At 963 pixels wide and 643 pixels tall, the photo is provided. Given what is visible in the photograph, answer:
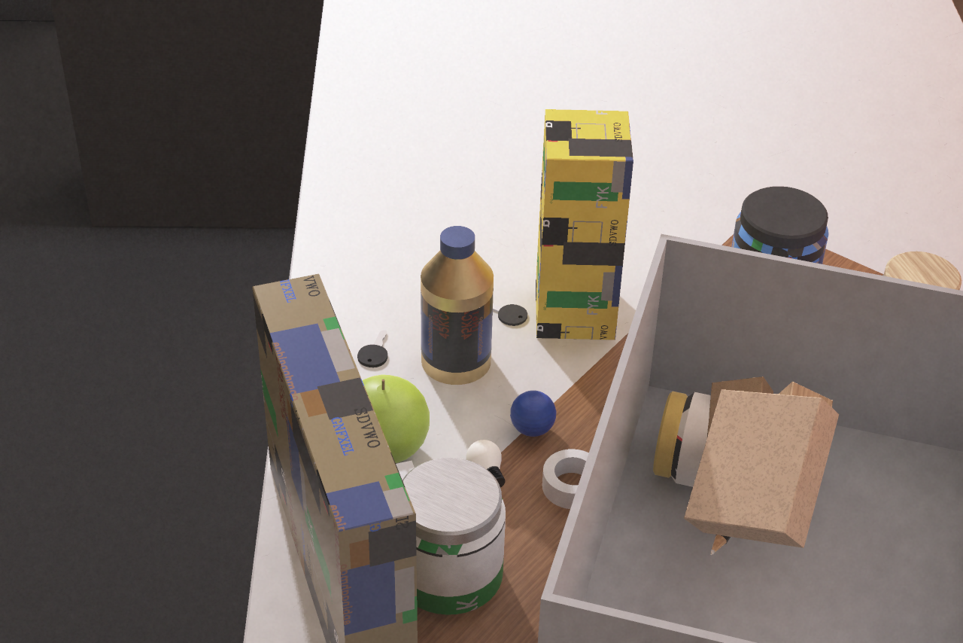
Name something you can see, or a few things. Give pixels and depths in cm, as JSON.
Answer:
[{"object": "key", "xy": [374, 352], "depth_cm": 142.7}, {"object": "box", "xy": [762, 467], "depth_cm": 113.8}]

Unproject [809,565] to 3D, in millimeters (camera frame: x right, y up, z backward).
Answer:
(263, -195, -1247)

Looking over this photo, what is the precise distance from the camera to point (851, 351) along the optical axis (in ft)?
4.30

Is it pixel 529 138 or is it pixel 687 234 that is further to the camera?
pixel 529 138

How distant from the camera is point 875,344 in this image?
1299 millimetres

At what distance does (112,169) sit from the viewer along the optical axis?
2576 millimetres

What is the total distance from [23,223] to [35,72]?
481 mm

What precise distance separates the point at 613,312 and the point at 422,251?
8.78 inches

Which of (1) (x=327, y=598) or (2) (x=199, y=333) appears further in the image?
(2) (x=199, y=333)

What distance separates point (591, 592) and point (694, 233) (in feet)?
1.58

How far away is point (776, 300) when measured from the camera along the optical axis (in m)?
1.30

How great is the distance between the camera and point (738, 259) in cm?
128.3

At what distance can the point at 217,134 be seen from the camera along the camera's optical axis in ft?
8.31

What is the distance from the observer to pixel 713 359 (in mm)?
1359

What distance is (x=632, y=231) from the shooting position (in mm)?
1576

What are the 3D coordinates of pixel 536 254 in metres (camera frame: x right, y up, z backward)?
(0.055, 0.067, -1.546)

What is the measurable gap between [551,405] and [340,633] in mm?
325

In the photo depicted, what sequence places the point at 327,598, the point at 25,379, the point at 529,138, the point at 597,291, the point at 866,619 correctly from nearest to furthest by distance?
the point at 327,598, the point at 866,619, the point at 597,291, the point at 529,138, the point at 25,379
